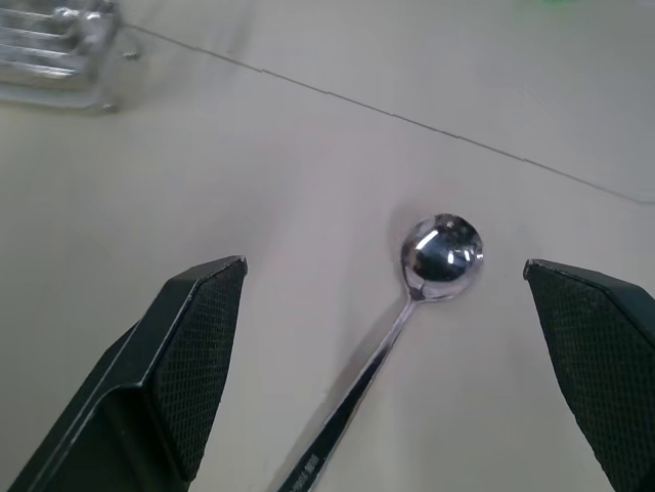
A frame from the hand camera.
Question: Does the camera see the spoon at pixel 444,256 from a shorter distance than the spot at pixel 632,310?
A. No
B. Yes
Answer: A

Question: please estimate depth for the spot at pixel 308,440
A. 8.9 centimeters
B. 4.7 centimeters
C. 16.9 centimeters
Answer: C

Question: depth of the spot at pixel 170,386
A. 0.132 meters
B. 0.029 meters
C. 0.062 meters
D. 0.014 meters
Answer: C

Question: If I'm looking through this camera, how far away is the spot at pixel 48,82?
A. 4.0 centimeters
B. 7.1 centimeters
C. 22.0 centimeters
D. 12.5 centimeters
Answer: C

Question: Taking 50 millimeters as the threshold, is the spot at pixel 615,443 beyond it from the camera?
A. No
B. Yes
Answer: B

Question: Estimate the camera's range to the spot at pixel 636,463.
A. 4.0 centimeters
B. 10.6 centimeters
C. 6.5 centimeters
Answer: C

